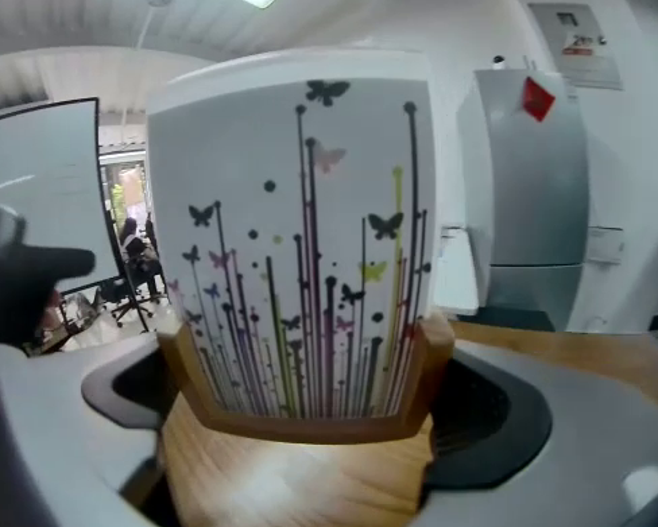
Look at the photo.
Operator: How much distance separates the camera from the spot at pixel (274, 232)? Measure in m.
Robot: 0.062 metres
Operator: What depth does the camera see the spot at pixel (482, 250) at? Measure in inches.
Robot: 36.9 inches
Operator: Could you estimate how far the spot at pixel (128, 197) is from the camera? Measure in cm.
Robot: 255.3 centimetres
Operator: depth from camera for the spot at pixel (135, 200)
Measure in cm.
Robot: 264.2 centimetres
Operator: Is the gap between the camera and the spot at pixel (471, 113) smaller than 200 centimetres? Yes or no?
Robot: Yes
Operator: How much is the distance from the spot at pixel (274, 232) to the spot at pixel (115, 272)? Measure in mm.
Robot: 1077 millimetres
